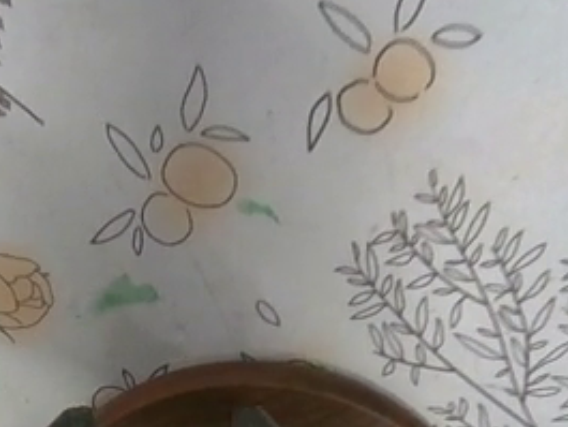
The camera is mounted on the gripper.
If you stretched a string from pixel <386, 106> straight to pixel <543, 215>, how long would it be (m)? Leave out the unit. 0.032
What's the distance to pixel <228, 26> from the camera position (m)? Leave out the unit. 0.135
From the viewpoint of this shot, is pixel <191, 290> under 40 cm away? Yes.
